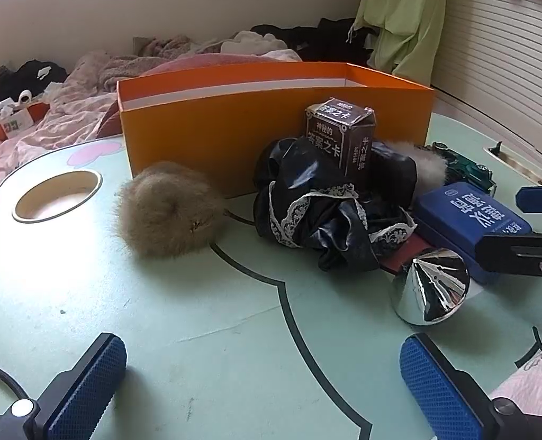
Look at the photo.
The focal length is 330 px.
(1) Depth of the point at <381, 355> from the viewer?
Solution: approx. 112 millimetres
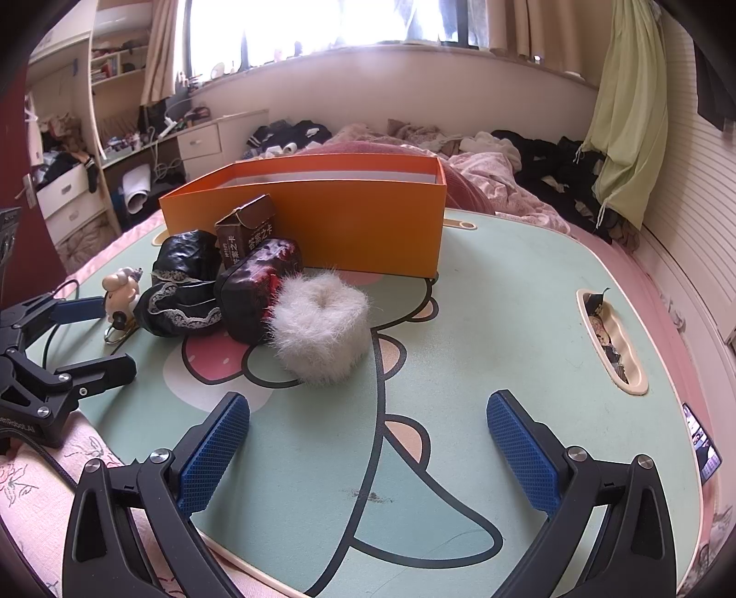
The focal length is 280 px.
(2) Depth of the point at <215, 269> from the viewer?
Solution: approx. 166 millimetres
